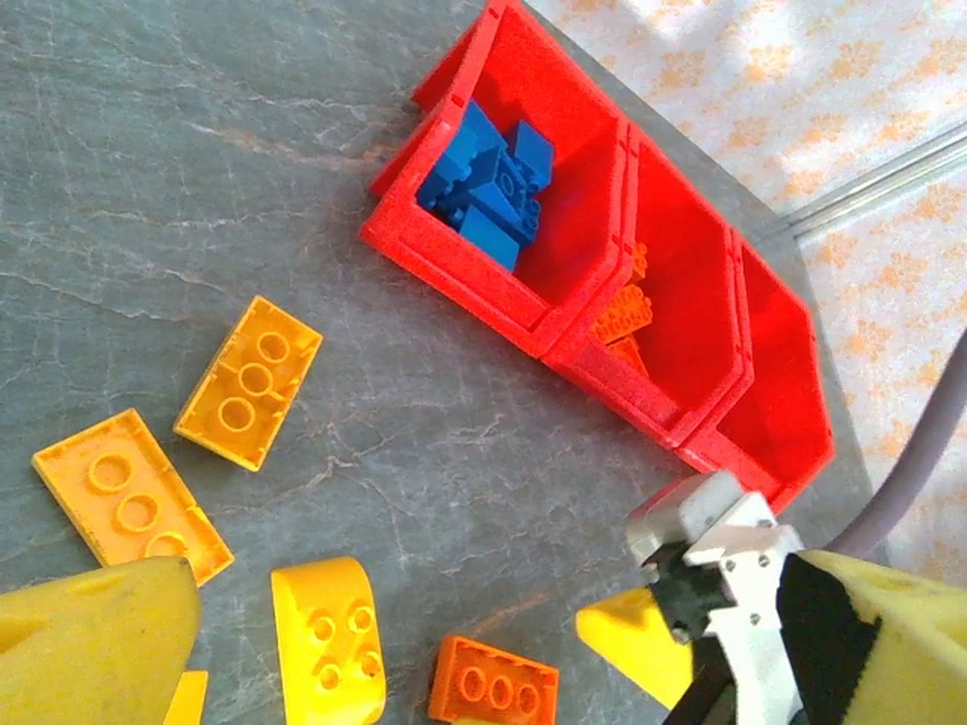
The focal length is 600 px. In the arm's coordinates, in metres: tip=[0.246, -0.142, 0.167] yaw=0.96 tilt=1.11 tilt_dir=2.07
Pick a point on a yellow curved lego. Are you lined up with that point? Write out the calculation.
Yellow curved lego: at (623, 627)
Where the gripper would land if it went straight down: (178, 630)
Error right in the image: about 0.169 m
Error up in the image: about 0.004 m
Image right, in the arm's axes = (cos(yaw), sin(yaw)) = (cos(0.96), sin(0.96)) = (0.574, 0.819)
Image up, in the arm's axes = (-sin(yaw), cos(yaw)) = (-0.819, 0.574)
Move = error right * image right + error up * image up = 0.169 * (0.574, 0.819) + 0.004 * (-0.819, 0.574) = (0.094, 0.141) m
New position = tip + move = (0.246, -0.142) + (0.094, 0.141) = (0.340, -0.001) m
Distance to move = sqrt(0.094^2 + 0.141^2) = 0.169 m
Lined up (within 0.02 m)? 0.169 >= 0.02, so no
